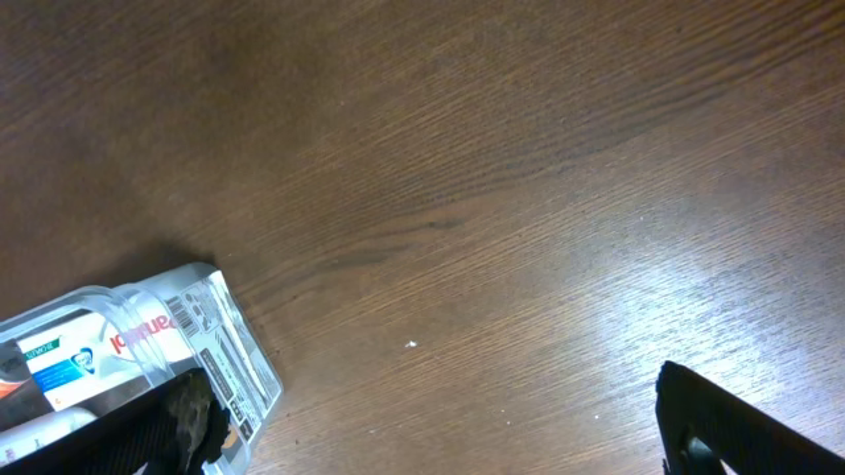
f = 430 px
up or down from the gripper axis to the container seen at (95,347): down
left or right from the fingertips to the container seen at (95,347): left
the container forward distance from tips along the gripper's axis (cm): 13.6
